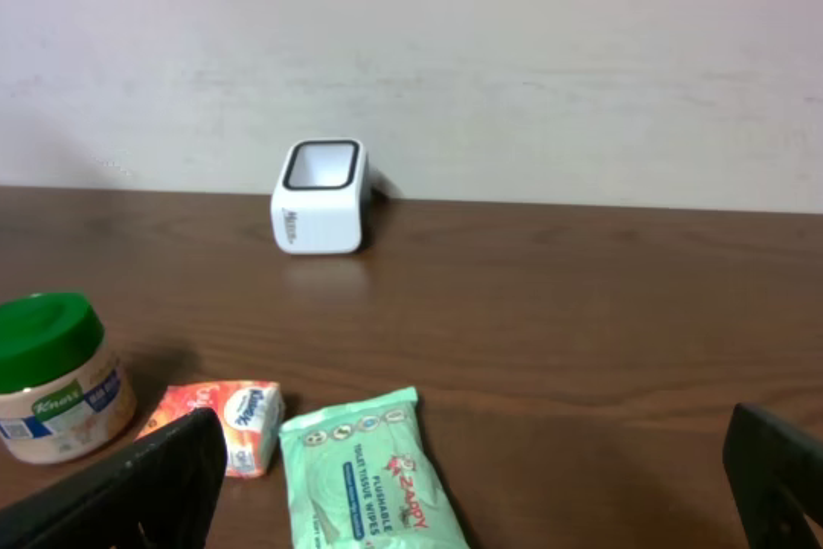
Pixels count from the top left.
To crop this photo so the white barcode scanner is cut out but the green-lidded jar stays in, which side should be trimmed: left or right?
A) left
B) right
B
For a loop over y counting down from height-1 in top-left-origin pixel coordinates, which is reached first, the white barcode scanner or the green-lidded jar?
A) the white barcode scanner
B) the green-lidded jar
B
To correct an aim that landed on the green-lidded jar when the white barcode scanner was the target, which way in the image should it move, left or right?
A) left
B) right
B
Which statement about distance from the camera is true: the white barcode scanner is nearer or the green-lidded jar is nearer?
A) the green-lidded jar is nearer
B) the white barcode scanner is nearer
A
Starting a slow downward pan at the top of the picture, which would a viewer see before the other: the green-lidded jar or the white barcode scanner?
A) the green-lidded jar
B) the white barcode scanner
B
